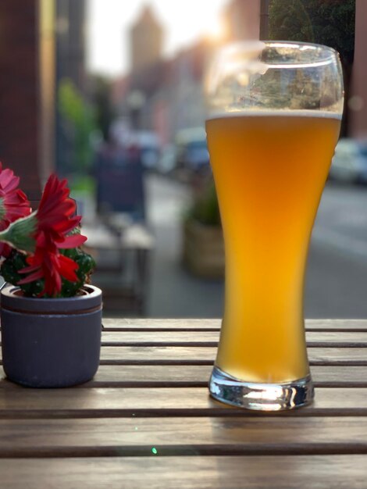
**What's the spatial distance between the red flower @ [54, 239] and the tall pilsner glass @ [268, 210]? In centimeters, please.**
~13.9 cm

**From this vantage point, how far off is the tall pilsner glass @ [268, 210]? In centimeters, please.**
About 72.3 cm.

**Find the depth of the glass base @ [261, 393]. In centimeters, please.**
Looks like 72.6 cm.

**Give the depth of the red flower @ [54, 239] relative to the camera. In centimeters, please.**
Looks like 71.5 cm.

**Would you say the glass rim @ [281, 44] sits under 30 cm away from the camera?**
No.

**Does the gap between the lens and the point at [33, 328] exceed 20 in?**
Yes.

